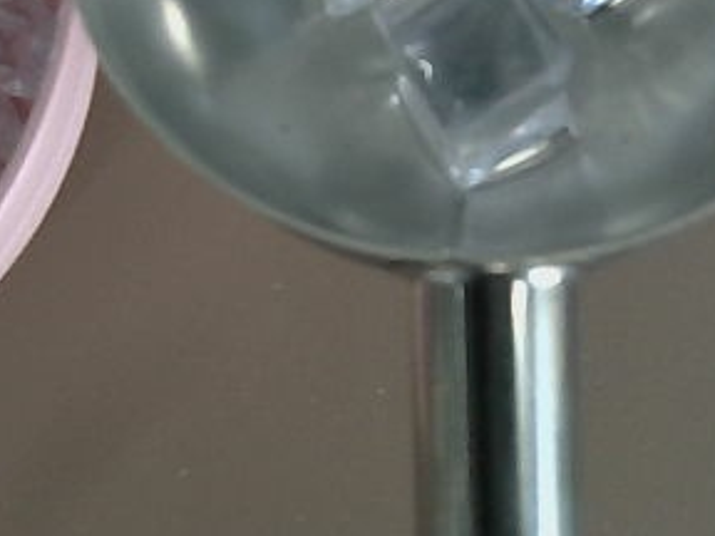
the surface at 95,306 observed depth = 300 mm
real distance the surface at 706,167 to the surface at 247,423 = 184 mm
measured distance the surface at 95,306 to the surface at 378,254 = 191 mm
depth difference (the surface at 276,284 farther than the surface at 706,167) = 166 mm
the surface at 597,117 depth from viewpoint = 134 mm
